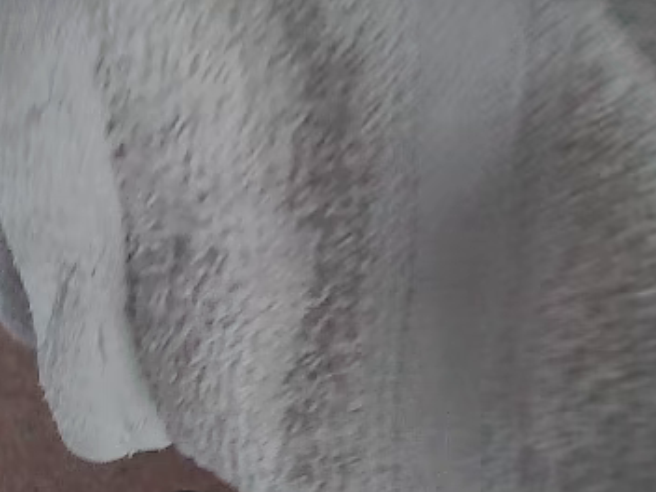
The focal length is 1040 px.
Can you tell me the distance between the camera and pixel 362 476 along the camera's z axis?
174 millimetres

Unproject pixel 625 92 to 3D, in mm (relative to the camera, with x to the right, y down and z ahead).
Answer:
(48, -25, 155)

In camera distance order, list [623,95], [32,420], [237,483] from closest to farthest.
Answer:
1. [623,95]
2. [237,483]
3. [32,420]

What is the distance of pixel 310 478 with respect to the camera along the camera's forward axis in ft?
0.588

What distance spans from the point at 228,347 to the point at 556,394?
0.059 metres

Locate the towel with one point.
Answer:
(299, 207)

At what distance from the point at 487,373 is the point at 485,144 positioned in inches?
1.45

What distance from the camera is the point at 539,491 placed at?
161 mm

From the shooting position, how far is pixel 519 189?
16.0cm

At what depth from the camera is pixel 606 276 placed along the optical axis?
6.11 inches

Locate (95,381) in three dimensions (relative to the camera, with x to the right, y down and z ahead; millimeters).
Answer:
(-45, 26, 196)

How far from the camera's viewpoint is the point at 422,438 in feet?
0.554

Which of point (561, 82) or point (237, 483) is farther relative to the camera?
point (237, 483)

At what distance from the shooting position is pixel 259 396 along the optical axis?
0.181 meters

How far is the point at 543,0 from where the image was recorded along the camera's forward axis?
16.1cm

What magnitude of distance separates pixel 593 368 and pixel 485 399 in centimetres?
1.9

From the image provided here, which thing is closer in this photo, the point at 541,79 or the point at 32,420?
the point at 541,79
